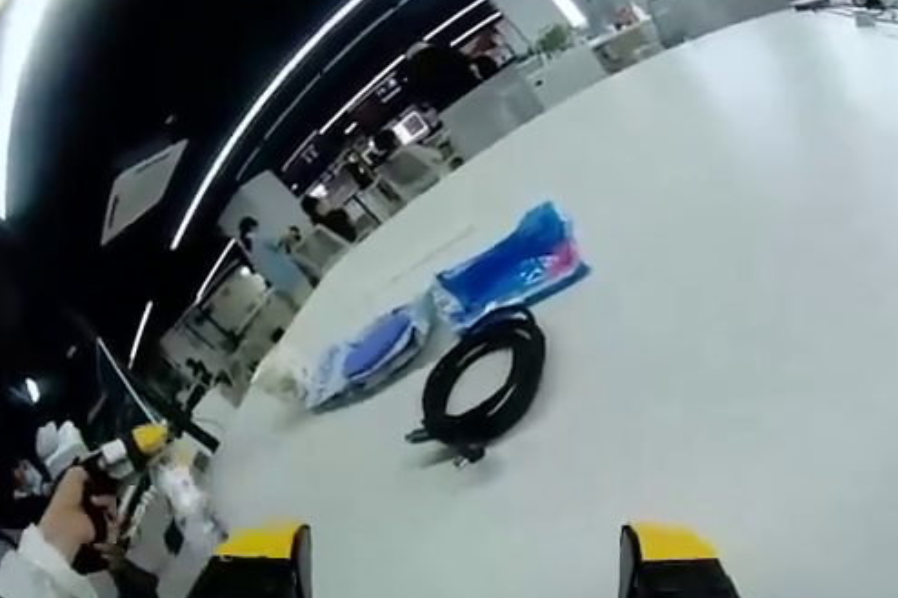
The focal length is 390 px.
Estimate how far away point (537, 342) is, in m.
0.236
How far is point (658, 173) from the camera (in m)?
0.298
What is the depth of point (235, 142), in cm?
357.7
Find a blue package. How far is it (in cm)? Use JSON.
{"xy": [535, 260], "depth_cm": 31.0}
